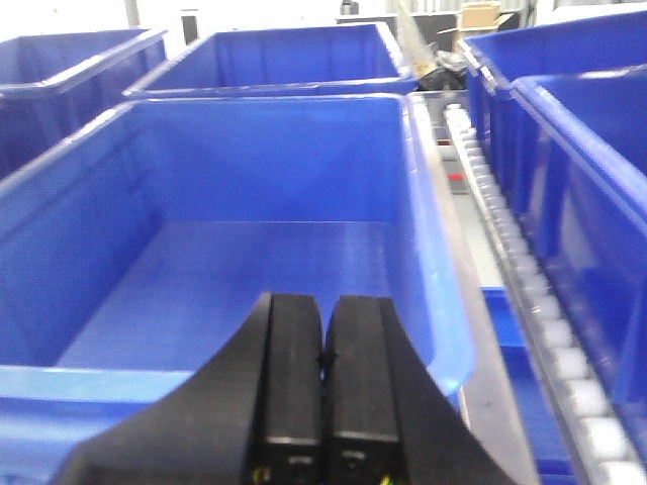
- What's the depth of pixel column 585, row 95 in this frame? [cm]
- 56.6 cm
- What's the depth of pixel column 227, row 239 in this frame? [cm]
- 60.6 cm
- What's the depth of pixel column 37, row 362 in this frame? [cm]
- 41.5 cm
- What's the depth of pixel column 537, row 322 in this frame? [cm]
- 48.0 cm
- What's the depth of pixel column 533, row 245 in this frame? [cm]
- 57.4 cm
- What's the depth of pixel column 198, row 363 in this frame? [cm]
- 43.5 cm
